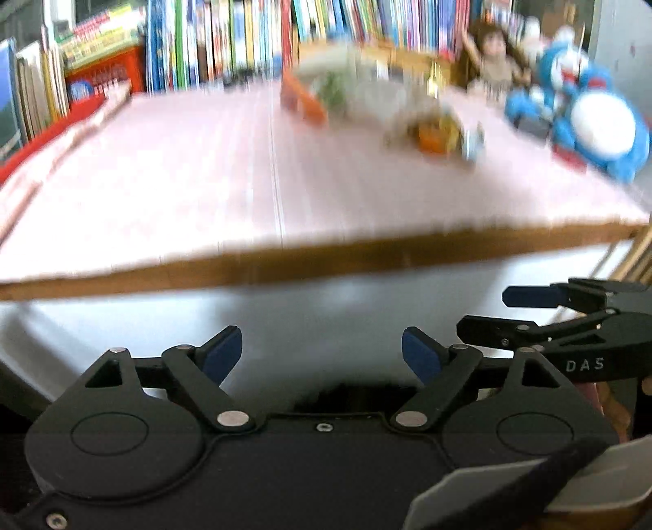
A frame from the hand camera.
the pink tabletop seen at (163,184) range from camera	26.1 cm
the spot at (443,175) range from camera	28.9 cm
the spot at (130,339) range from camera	34.0 cm
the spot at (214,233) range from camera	21.3 cm
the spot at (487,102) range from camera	59.0 cm
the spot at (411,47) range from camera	64.9 cm
